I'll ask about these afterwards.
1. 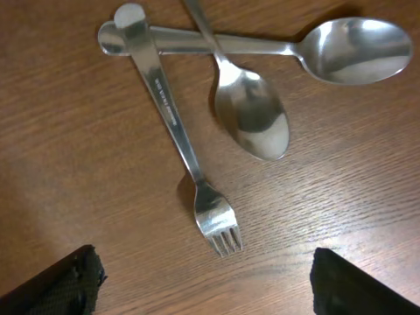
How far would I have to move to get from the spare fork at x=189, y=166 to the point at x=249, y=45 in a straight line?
3.5 inches
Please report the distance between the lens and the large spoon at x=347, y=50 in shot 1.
7.3 inches
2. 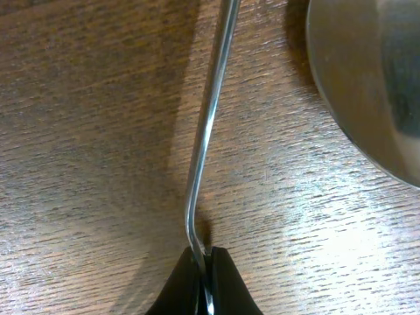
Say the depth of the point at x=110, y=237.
3.8 inches
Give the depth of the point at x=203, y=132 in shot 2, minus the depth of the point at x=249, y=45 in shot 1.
-3.8 inches
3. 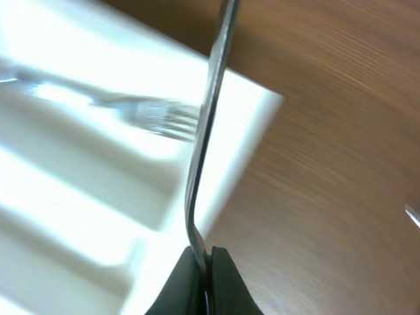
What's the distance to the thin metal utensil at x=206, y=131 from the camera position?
8.9 inches
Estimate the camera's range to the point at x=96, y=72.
8.9 inches
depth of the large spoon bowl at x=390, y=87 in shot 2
3.2 inches
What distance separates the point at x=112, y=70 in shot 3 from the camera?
8.9 inches
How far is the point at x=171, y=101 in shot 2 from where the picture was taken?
3.2 inches
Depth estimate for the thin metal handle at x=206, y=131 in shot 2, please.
3.3 inches
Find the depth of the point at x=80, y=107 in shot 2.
3.2 inches
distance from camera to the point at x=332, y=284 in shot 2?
4.3 inches
